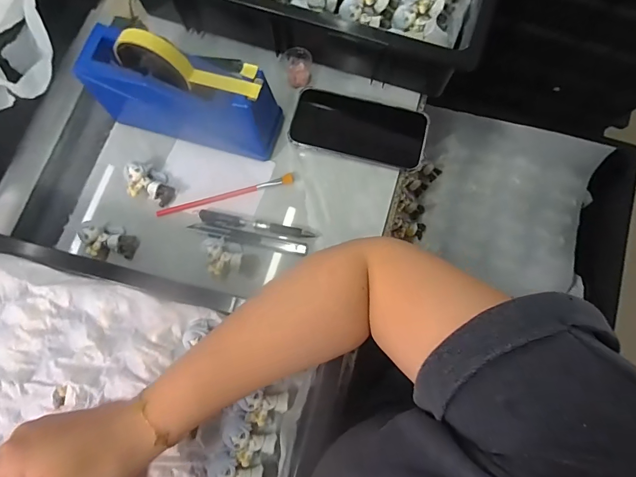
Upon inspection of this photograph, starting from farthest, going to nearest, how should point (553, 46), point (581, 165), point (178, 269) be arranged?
1. point (553, 46)
2. point (581, 165)
3. point (178, 269)

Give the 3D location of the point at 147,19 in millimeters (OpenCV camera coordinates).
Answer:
(-231, -296, 517)

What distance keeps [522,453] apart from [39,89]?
1.731ft

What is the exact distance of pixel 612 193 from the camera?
0.60m

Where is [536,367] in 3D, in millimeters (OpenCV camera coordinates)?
(112, 66, 196)

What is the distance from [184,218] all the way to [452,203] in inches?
17.10

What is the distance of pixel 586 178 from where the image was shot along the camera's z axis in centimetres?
64.0

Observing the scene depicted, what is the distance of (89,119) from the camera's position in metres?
0.49

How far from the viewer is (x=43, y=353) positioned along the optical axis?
15.48 inches

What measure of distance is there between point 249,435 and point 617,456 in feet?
0.94

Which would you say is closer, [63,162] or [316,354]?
[316,354]

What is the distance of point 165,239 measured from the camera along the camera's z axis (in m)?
0.45

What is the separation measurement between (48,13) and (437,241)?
0.60 m

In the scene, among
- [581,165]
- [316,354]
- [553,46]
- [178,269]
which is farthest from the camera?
[553,46]

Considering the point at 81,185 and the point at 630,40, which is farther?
the point at 630,40

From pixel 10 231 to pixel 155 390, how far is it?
34.9cm

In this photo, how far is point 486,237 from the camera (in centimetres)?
62.7

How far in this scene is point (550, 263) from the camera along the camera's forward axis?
61.7 cm

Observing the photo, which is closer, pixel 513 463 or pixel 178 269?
pixel 513 463

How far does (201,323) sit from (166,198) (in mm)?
164

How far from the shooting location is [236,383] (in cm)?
26.6

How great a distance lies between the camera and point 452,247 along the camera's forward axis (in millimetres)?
628

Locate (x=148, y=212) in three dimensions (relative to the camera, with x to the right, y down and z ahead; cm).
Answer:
(-20.3, -3.1, 45.7)
